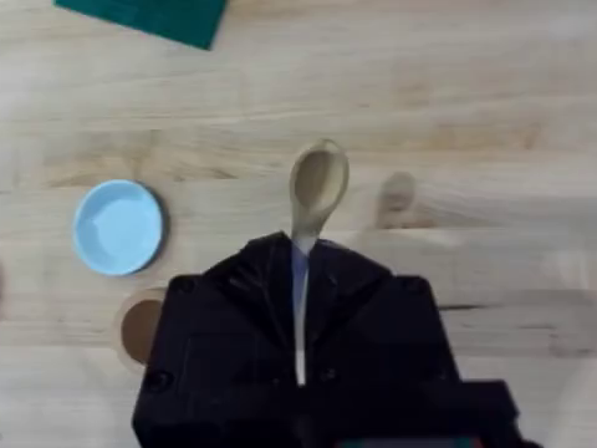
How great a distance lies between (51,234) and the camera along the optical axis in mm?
394

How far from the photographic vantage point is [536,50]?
0.332m

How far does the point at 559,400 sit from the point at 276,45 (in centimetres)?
33.5

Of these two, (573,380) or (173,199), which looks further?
(173,199)

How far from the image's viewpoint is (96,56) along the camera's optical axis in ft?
1.312

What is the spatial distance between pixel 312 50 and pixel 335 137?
0.074 meters

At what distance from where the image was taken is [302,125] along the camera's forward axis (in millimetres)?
360

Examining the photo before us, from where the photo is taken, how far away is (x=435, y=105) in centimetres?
34.3

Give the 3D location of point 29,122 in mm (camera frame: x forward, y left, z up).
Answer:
(407, 243, 92)

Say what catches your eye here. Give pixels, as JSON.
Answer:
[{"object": "pale wooden spoon", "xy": [312, 198]}]

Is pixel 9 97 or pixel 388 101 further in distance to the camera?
pixel 9 97

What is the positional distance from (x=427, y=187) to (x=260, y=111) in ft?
0.475

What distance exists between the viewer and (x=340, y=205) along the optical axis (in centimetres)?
35.0

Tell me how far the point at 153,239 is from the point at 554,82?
326 mm

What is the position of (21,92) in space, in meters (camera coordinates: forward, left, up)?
(0.412, 0.253, 0.120)

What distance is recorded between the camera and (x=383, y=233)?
13.48 inches

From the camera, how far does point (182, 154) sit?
378 mm

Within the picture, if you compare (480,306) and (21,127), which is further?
(21,127)
